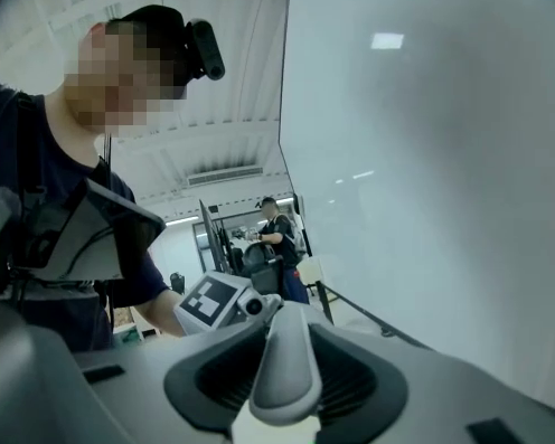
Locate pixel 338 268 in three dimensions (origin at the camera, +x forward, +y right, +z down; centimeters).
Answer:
(54.6, 21.1, 16.2)

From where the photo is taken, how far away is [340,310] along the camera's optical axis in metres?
2.102

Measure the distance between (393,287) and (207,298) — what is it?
313mm

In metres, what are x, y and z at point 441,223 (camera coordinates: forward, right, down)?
(0.148, 0.191, -0.002)

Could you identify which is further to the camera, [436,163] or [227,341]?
[436,163]

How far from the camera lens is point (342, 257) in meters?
0.489

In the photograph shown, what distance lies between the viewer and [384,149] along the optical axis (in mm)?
218

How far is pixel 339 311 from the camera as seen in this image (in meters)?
2.077

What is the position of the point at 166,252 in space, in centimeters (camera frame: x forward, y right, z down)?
(406.4, -299.7, 76.8)

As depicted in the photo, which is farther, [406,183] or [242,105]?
[242,105]

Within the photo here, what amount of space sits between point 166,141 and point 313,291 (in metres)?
3.664

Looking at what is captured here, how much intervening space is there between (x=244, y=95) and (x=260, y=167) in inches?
58.37

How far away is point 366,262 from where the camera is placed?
351 mm

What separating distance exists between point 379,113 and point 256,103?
7.551ft

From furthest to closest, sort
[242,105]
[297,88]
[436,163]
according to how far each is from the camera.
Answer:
[242,105], [297,88], [436,163]

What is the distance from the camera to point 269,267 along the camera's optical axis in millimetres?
1272

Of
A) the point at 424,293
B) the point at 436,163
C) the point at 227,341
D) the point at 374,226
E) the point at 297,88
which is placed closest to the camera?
the point at 227,341

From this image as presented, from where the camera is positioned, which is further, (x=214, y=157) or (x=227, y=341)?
(x=214, y=157)

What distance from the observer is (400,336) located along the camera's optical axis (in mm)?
244

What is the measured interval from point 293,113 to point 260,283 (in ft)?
3.505

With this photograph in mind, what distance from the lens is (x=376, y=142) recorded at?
23.0cm

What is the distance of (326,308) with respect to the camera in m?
0.872

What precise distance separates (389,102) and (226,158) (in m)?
3.208
